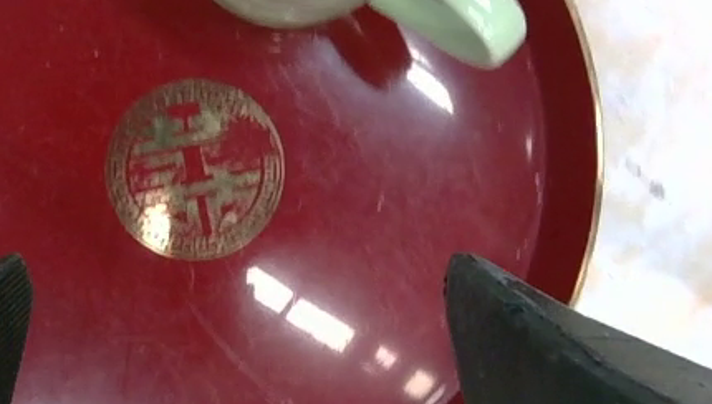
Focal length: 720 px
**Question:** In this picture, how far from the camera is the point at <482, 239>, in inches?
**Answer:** 11.8 in

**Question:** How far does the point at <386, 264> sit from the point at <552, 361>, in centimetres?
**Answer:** 19.0 cm

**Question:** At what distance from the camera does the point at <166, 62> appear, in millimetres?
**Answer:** 268 mm

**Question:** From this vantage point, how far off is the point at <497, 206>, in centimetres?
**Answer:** 30.0 cm

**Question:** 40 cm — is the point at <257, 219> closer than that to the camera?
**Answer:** yep

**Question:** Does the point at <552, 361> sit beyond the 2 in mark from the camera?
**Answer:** yep

